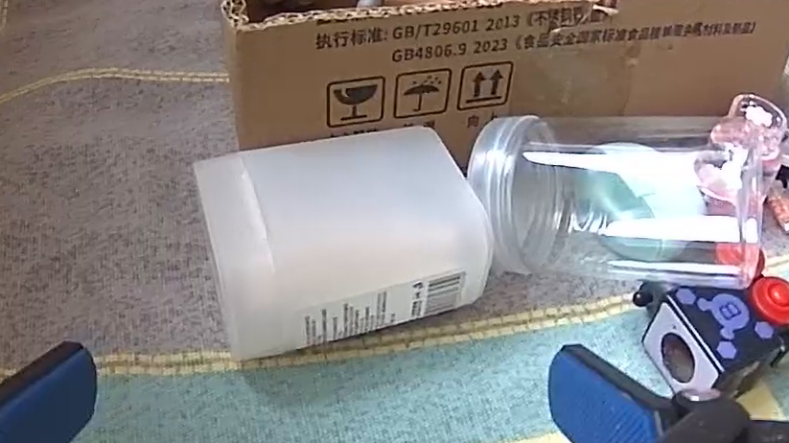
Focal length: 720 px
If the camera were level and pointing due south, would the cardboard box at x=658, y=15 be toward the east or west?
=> west
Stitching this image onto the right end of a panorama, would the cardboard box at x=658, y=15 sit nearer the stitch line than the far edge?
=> no
